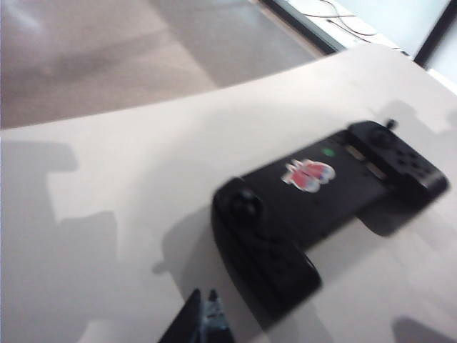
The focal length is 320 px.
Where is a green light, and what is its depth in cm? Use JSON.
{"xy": [327, 151], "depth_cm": 31.8}
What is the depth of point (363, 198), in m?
0.290
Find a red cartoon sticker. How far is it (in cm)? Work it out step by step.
Position in the image: (307, 174)
Edges: (287, 168), (327, 181)
Span in pixels = sqrt((327 - 287)**2 + (181 - 168)**2) = 42 px
Real span ~ 3.9 cm
Distance from the camera = focal length * real span / span in pixels = 320 * 3.9 / 42 = 29.7 cm
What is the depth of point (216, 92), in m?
0.392
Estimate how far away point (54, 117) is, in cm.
124.1
